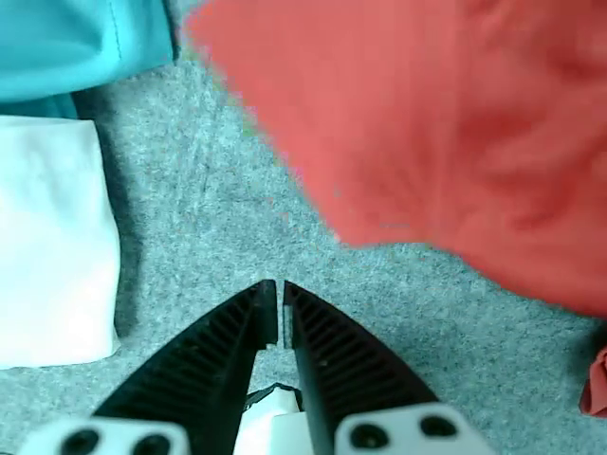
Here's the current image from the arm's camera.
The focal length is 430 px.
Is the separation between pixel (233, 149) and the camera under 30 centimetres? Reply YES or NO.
YES
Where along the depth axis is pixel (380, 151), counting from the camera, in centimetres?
I'd say 17 centimetres.
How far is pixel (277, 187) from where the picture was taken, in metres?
The depth is 0.18 metres.
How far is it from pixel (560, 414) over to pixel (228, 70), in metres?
About 0.23 metres.
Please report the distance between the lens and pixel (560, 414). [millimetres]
It's 224 millimetres away.
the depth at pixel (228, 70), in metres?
0.16 metres.
